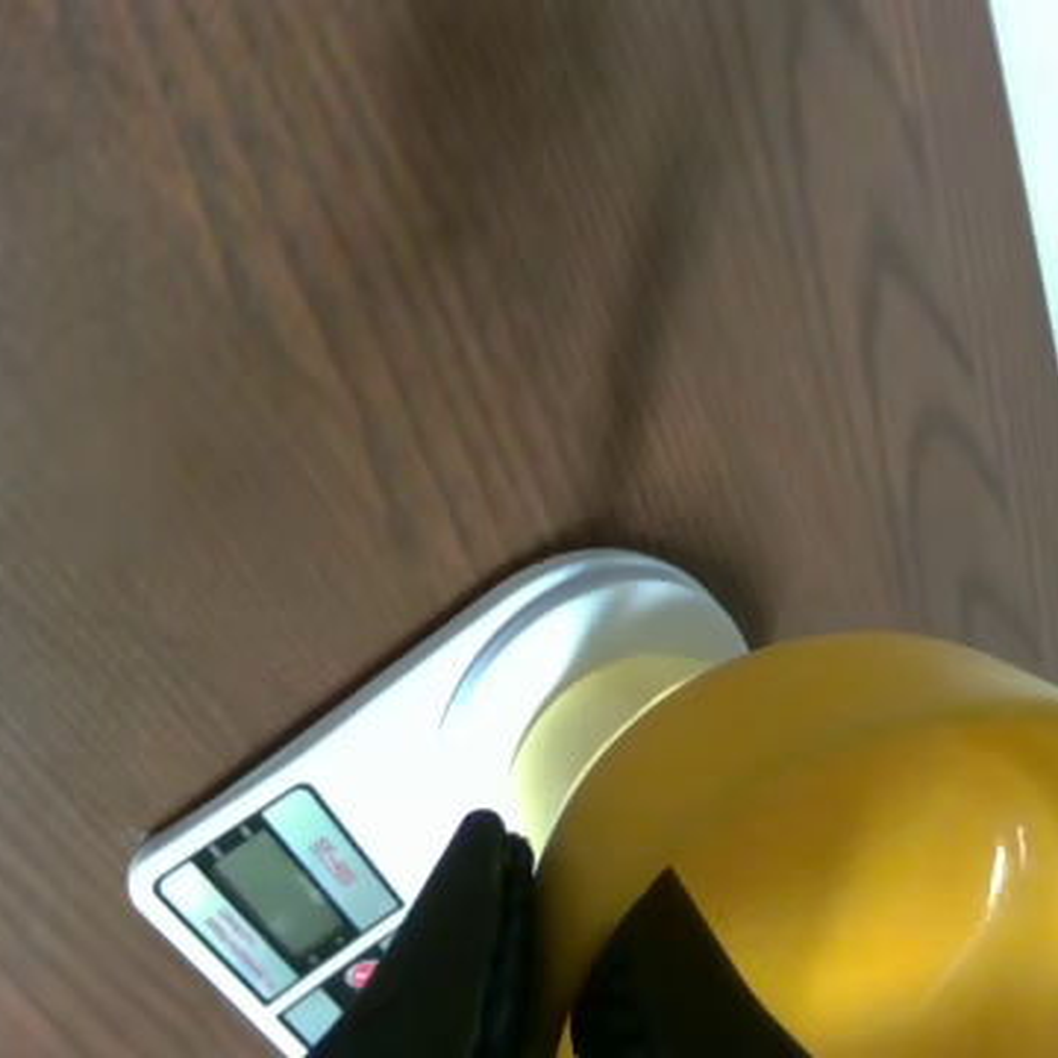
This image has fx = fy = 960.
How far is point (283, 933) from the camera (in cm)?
31.3
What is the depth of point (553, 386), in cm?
33.7
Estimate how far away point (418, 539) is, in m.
0.323
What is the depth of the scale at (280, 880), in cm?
32.3
